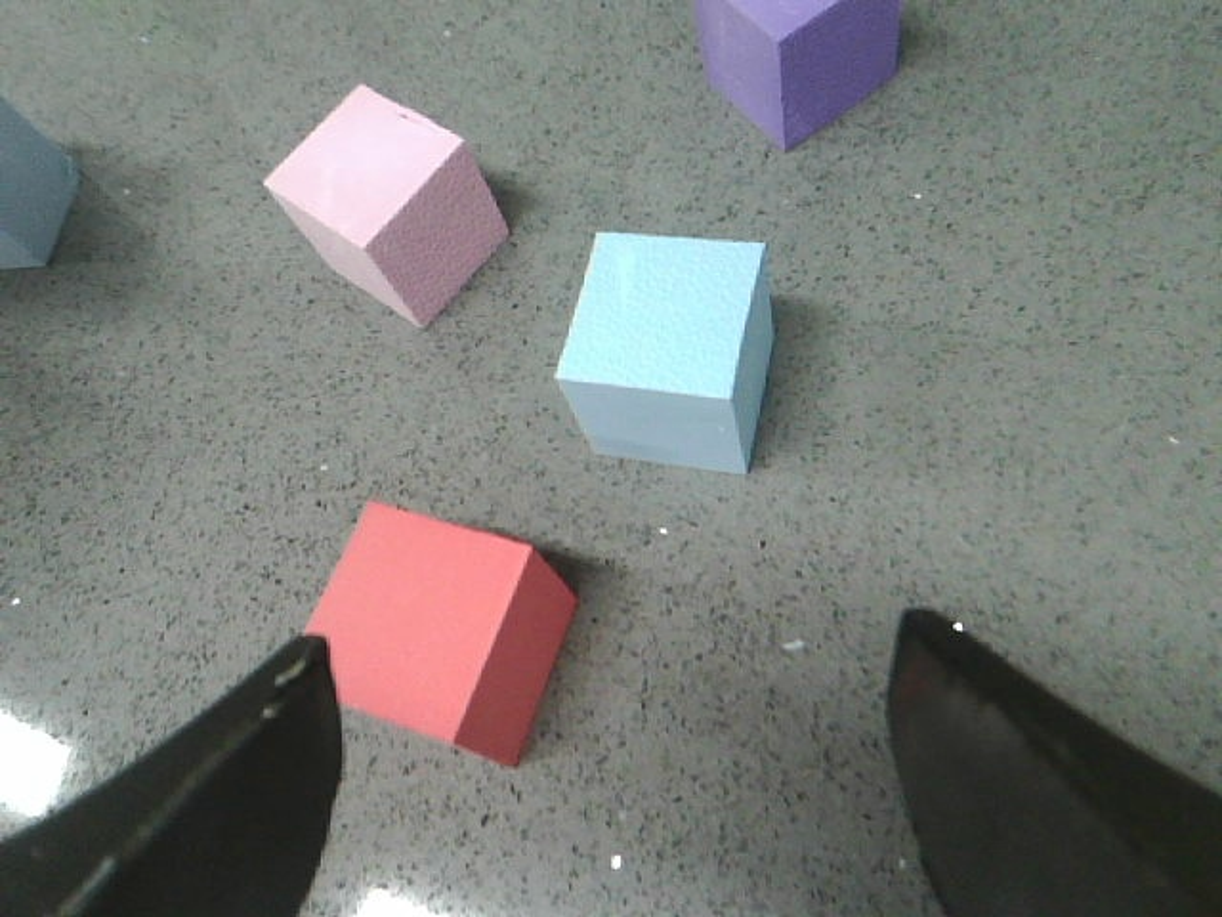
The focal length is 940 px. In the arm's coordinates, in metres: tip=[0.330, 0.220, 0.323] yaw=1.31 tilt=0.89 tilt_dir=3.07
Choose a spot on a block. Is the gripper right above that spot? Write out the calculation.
Block: pixel (384, 190)
Spot straight below the gripper: (781, 857)
Error right in the picture ≈ -0.120 m
Error up in the picture ≈ 0.233 m
Picture right, in the arm's axes = (cos(yaw), sin(yaw)) = (cos(1.31), sin(1.31)) = (0.258, 0.966)
Picture up, in the arm's axes = (-sin(yaw), cos(yaw)) = (-0.966, 0.258)
Move = error right × picture right + error up × picture up = -0.120 × (0.258, 0.966) + 0.233 × (-0.966, 0.258) = (-0.256, -0.056) m
Goal = tip + move = (0.330, 0.220) + (-0.256, -0.056) = (0.074, 0.164) m
Length of the move = √((-0.256)² + (-0.056)²) = 0.262 m
Lined up (within 0.02 m)? 0.262 ≥ 0.02, so no
